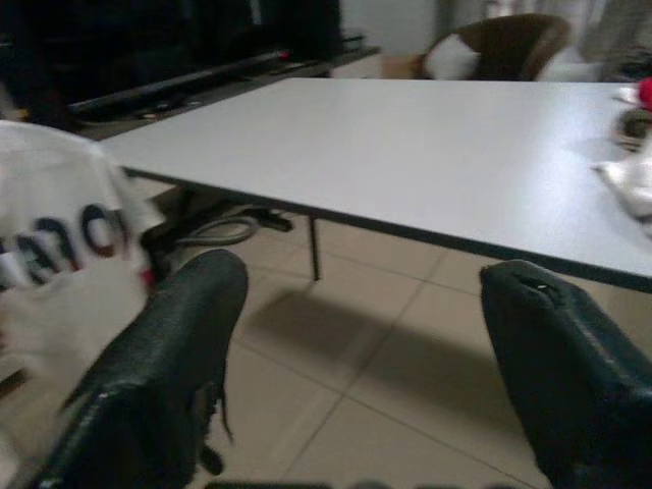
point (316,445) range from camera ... 93 centimeters
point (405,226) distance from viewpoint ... 40 centimeters
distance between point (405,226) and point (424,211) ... 3 centimeters
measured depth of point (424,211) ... 41 centimeters
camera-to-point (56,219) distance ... 61 centimeters
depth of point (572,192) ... 41 centimeters
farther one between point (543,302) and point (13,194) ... point (13,194)
